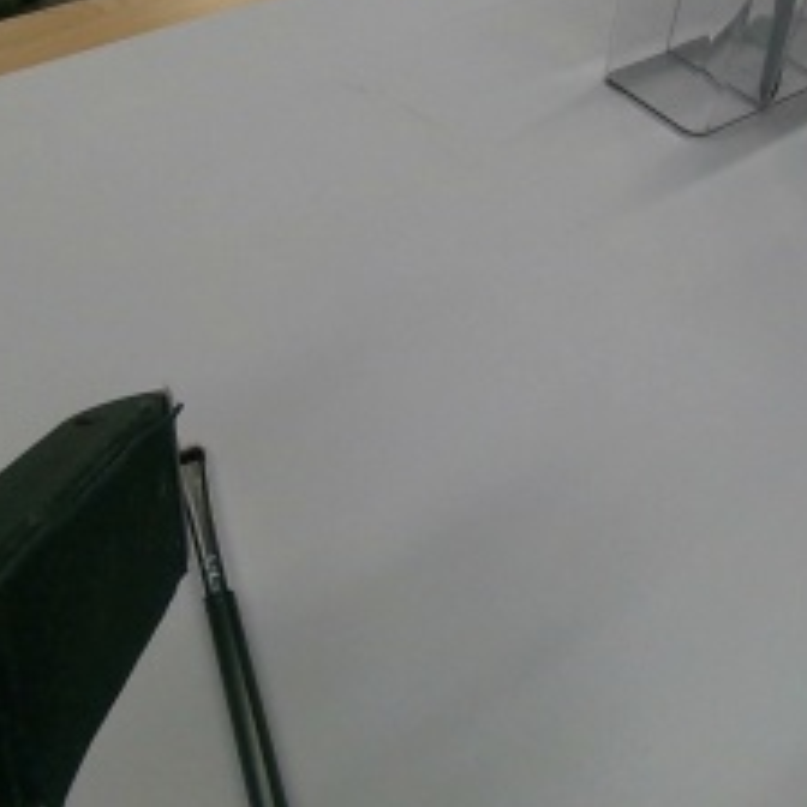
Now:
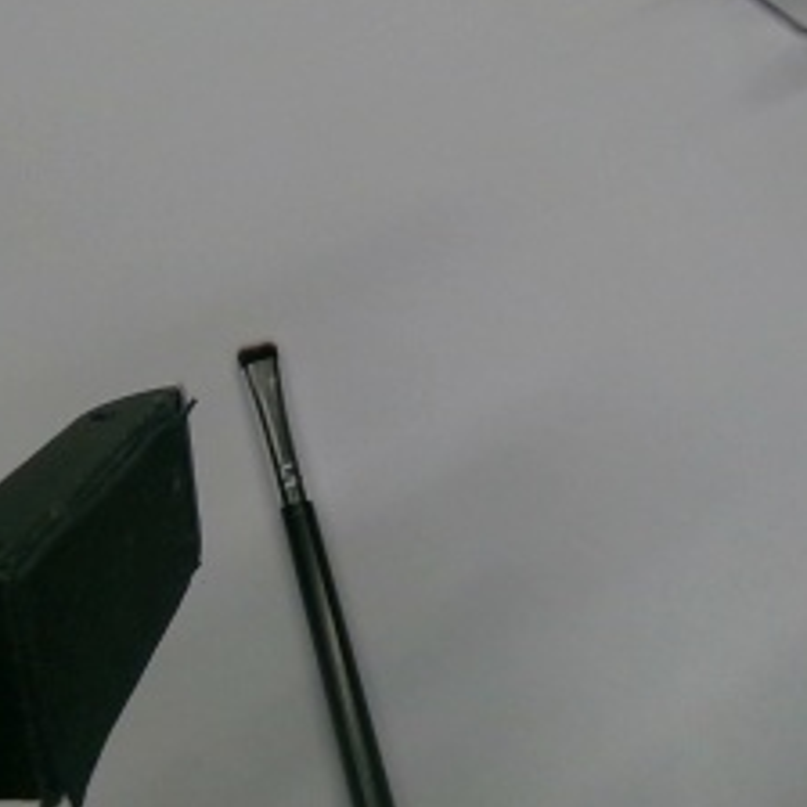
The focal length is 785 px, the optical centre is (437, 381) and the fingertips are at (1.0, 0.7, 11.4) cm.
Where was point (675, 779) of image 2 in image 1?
out of view
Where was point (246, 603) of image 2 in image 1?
[174, 695]
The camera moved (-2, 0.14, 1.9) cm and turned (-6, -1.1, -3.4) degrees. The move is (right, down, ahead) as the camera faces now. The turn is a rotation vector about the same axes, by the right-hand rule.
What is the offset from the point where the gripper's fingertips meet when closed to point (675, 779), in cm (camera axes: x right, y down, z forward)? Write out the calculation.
Same point in image 1: out of view, so can't triangulate
Depth: about 15.0 cm
Right of the camera = (x - centre x) * depth / focal length = (675 - 437) * 15.0 / 785 = 4.5 cm
Down from the camera = (y - centre y) * depth / focal length = (779 - 381) * 15.0 / 785 = 7.6 cm
From the fingertips = (right, down, depth) - fingertips = (4.5, 7.6, 15.0) - (1.0, 0.7, 11.4) = (3.5, 6.9, 3.6) cm
Would closing now pinch that exact spot? no
